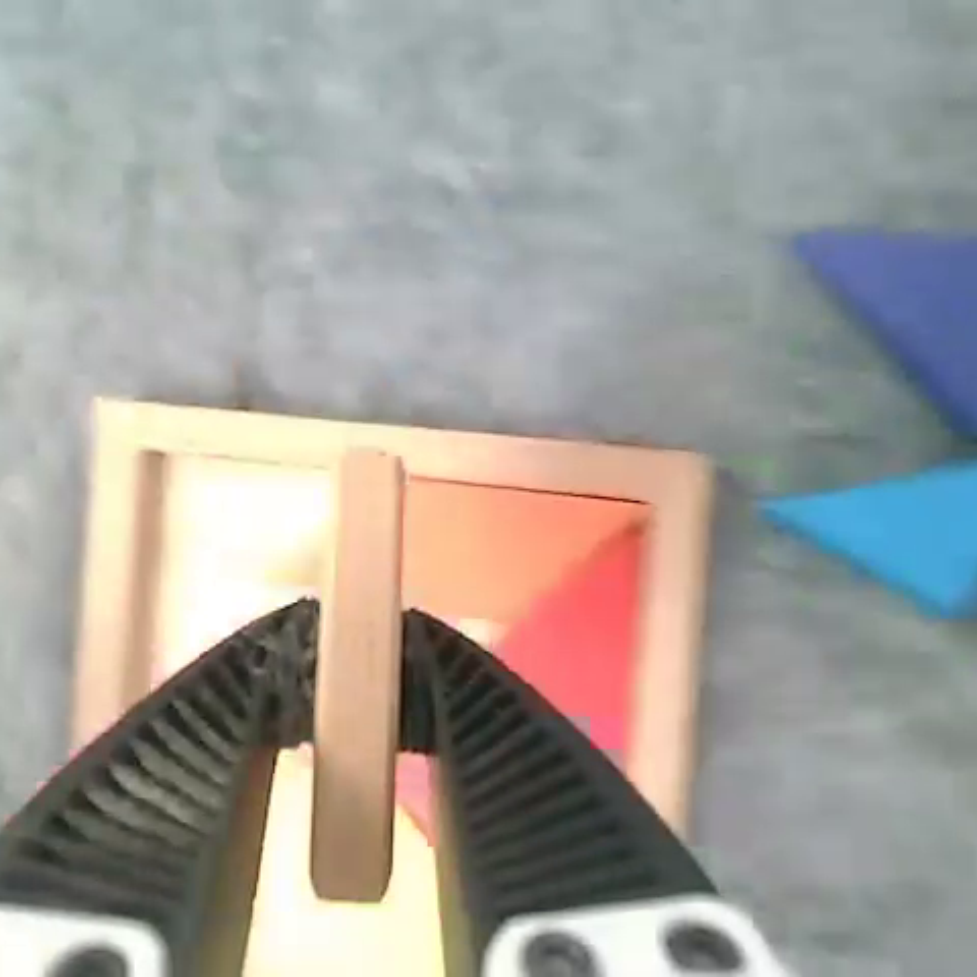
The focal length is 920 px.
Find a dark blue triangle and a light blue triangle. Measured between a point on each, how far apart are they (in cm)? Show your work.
Dark blue triangle: at (947, 308), depth: about 15.8 cm
Light blue triangle: at (925, 524), depth: about 15.7 cm
Gap in the image plane: about 3.7 cm
Depth gap = 15.8 - 15.7 = 0.1 cm
Distance = sqrt(gap in the image plane^2 + depth gap^2) = sqrt(3.7^2 + 0.1^2) = 3.7 cm
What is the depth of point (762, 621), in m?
0.173
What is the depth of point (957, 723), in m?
0.166
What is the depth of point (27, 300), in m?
0.205
